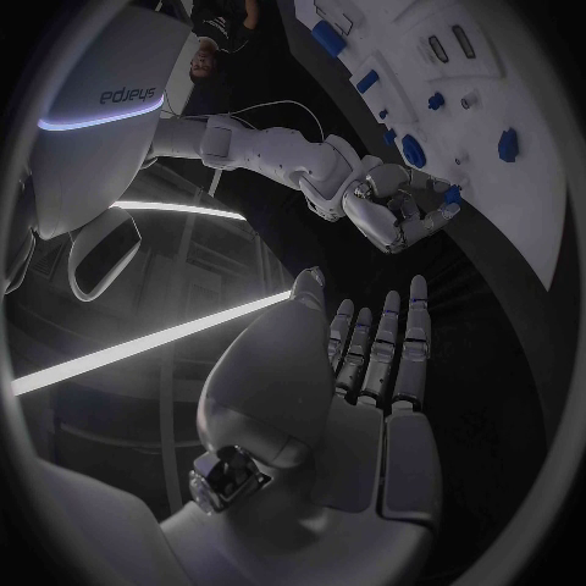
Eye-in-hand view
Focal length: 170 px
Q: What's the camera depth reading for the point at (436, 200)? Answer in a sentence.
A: It's roughly 0.28 metres from the lens.
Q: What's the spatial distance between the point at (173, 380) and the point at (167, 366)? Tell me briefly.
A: Straight line: 0.18 metres.
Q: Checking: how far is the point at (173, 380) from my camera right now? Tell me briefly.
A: Roughly 1.82 metres.
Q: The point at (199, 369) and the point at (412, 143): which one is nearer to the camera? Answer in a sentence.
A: The point at (412, 143) is closer.
